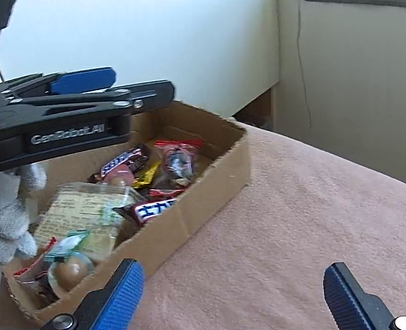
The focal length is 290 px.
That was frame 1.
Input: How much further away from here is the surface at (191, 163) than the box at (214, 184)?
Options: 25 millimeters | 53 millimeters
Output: 53 millimeters
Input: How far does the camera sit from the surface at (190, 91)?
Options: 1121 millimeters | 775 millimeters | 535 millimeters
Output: 535 millimeters
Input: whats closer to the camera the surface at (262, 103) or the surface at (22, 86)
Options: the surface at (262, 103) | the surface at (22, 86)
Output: the surface at (22, 86)
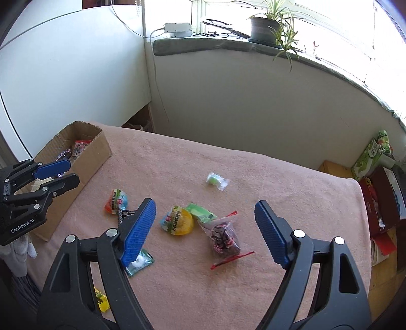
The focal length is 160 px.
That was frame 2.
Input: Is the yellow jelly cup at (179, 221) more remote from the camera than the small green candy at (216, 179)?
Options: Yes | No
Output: No
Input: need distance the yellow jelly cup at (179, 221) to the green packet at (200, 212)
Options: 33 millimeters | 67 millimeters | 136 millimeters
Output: 33 millimeters
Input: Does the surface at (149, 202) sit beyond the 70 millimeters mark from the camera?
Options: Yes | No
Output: Yes
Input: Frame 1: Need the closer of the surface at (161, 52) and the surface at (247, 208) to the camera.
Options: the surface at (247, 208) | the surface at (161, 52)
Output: the surface at (247, 208)
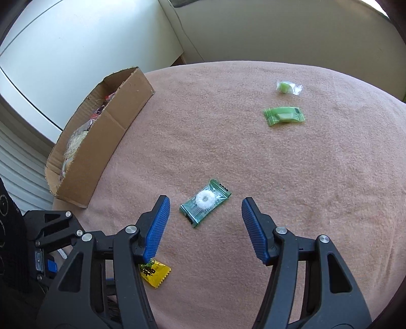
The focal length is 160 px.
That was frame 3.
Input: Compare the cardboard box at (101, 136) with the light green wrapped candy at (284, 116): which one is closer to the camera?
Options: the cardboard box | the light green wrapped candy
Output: the light green wrapped candy
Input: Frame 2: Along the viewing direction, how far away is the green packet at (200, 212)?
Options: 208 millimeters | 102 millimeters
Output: 208 millimeters
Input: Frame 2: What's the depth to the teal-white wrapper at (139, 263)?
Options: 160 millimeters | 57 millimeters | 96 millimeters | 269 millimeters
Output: 160 millimeters
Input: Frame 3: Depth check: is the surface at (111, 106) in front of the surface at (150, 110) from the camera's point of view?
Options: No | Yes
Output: Yes
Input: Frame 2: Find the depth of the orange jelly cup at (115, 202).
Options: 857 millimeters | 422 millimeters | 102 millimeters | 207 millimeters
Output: 207 millimeters
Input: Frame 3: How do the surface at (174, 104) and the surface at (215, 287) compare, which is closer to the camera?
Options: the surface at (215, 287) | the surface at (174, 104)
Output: the surface at (215, 287)
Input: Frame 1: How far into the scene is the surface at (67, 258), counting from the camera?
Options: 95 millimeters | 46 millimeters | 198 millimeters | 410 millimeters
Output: 198 millimeters
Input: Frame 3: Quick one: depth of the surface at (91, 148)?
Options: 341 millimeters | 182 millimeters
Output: 182 millimeters
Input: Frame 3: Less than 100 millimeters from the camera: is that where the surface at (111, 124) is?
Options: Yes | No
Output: No
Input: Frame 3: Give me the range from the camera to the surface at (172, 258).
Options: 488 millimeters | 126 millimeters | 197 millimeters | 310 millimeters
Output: 126 millimeters
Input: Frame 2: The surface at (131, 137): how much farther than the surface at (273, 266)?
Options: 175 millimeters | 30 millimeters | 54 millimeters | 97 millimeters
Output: 175 millimeters
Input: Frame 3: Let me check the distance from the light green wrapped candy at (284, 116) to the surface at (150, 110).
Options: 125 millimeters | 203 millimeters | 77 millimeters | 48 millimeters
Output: 203 millimeters
